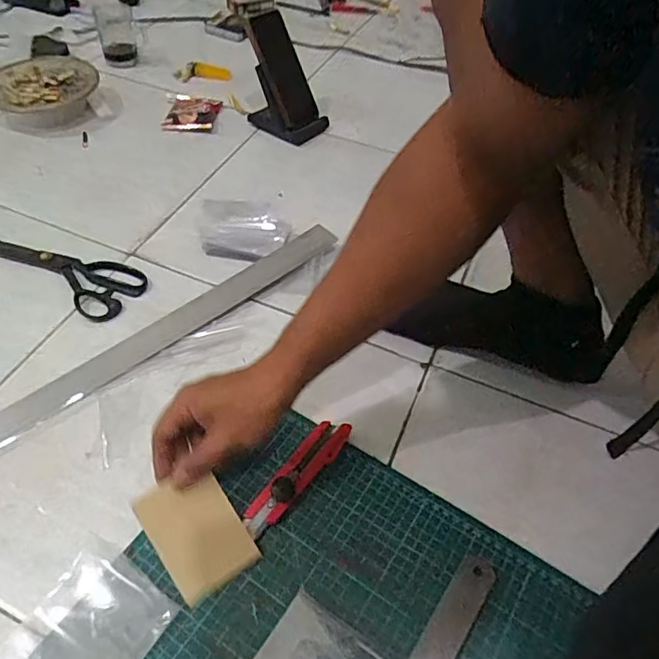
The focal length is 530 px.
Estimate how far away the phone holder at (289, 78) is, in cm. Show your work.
Endpoints: (245, 19), (302, 145)
Real size ≈ 22.1 cm
Size in the image = √((302 − 245)² + (145 − 19)²) = 138 px
Depth = focal length × real size / size in the image = 530 × 22.1 / 138 = 84.9 cm
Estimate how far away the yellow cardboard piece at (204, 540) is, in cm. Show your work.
Endpoints: (161, 483), (222, 586)
Real size ≈ 9.9 cm
Size in the image = √((222 − 161)² + (586 − 483)²) = 120 px
Depth = focal length × real size / size in the image = 530 × 9.9 / 120 = 43.7 cm
